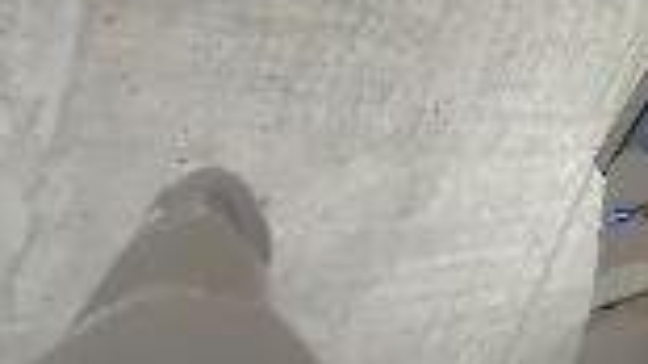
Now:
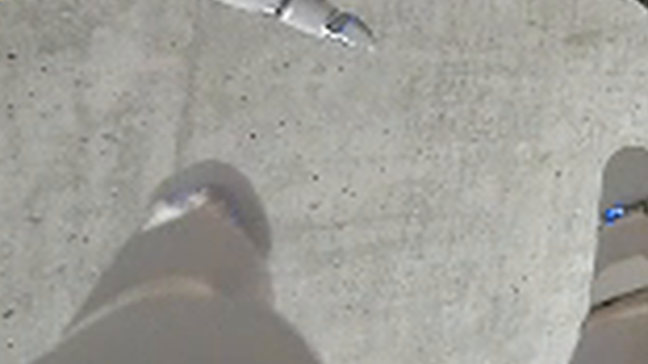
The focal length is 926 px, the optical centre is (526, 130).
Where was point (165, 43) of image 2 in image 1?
out of view
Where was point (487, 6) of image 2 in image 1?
out of view
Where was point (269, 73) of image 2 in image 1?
out of view
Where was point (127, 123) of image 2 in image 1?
out of view
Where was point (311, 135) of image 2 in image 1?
out of view
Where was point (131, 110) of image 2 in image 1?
out of view
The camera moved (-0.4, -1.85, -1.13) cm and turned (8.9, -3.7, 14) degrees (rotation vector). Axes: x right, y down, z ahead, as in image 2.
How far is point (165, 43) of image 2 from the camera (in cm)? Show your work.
Same point in image 1: out of view, so can't triangulate
Estimated depth ≈ 104.7 cm
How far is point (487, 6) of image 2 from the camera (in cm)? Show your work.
Same point in image 1: out of view, so can't triangulate
Estimated depth ≈ 139.1 cm
